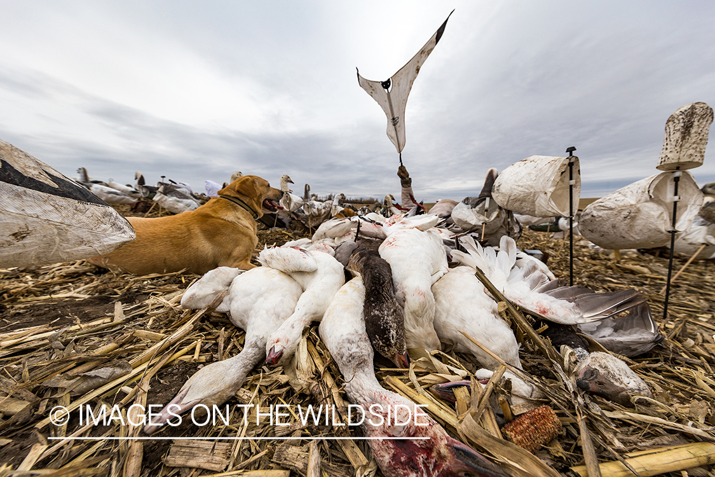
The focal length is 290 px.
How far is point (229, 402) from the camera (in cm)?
56.1
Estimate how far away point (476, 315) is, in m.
0.656
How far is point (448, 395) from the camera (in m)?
0.541
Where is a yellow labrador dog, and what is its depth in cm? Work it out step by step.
Location: (199, 234)
Edge pixels: (95, 264), (281, 195)
Apparent size = √((281 - 95)² + (264 - 195)²) = 198 px
Real size ≈ 85.0 cm
Depth = focal length × real size / apparent size = 290 × 85.0 / 198 = 124.5 cm
